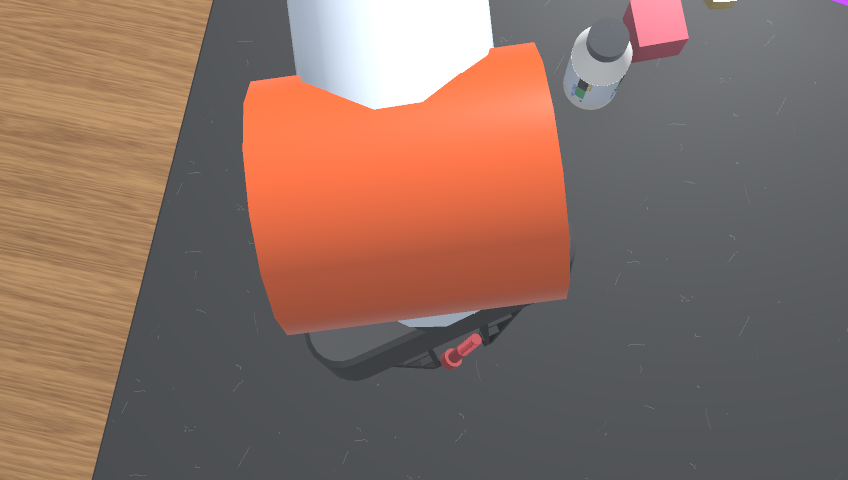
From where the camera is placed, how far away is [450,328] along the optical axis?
428mm

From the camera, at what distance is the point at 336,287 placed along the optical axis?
29.1 cm

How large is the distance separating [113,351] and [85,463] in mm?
195

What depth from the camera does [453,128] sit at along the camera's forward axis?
0.281 metres

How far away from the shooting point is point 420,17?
28.6cm

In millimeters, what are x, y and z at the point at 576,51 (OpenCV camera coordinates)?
(116, -143, 741)

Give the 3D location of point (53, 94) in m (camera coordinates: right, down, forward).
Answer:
(-0.674, -0.265, 1.774)

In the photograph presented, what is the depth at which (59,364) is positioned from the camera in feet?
5.584

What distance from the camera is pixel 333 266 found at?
11.24 inches

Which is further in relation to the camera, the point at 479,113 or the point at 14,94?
the point at 14,94

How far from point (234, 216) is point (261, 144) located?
549 mm

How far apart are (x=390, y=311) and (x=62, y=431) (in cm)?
154.1

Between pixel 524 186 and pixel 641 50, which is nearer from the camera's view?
pixel 524 186

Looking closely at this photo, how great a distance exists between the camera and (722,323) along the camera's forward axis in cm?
78.9

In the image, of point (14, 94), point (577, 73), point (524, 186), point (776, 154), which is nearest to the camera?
point (524, 186)

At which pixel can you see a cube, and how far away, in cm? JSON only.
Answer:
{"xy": [655, 28], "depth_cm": 78.6}

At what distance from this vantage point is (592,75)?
2.425ft

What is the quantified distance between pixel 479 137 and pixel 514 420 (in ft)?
1.764

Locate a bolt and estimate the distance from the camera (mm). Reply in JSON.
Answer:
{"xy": [459, 352], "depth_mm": 609}
